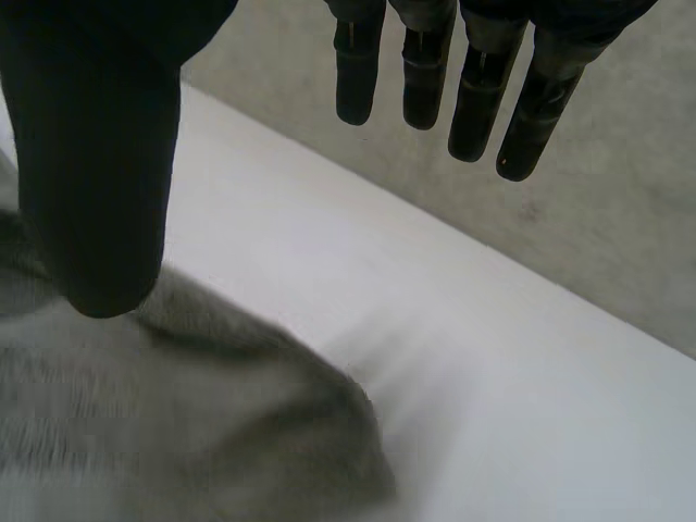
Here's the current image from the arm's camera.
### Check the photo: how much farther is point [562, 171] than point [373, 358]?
12.4 centimeters.

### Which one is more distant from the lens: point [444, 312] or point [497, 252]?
Point [497, 252].

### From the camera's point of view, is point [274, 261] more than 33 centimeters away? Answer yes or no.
Yes.

